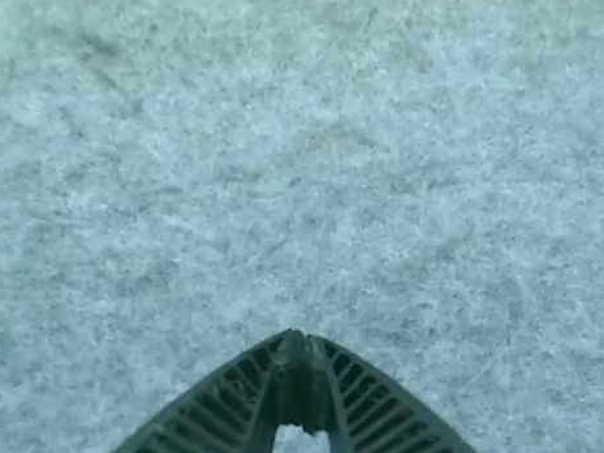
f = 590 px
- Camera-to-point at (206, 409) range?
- Depth: 3.9 in.
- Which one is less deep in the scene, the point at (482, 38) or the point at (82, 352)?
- The point at (82, 352) is nearer the lens.
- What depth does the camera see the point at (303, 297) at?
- Roughly 6.2 in from the viewpoint.
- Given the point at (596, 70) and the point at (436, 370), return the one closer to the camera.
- Looks like the point at (436, 370).
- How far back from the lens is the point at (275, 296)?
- The camera is 6.2 in from the point at (275, 296).
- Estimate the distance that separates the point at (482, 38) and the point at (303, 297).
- My estimate is 3.9 in.
